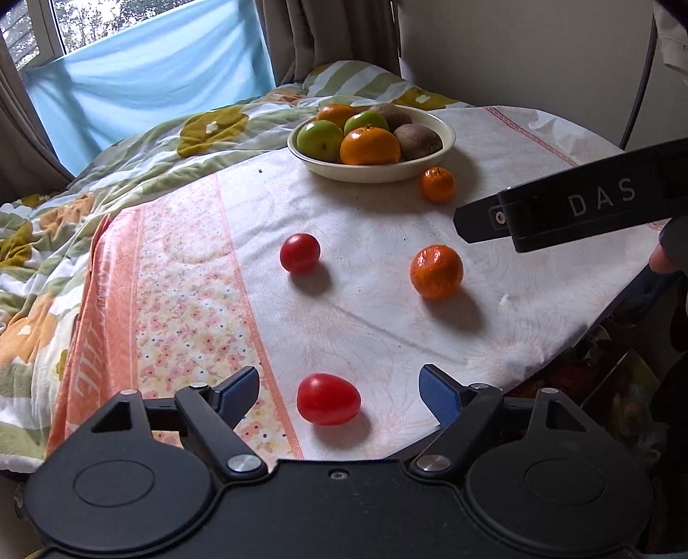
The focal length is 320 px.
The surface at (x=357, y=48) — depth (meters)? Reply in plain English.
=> From where the picture was taken, the surface at (x=357, y=48) is about 1.165 m away.
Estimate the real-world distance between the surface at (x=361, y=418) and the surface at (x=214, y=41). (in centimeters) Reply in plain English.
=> The surface at (x=361, y=418) and the surface at (x=214, y=41) are 165.6 cm apart.
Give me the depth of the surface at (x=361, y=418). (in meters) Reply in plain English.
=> The distance from the camera to the surface at (x=361, y=418) is 0.183 m.
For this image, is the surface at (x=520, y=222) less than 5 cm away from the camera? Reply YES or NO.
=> NO.
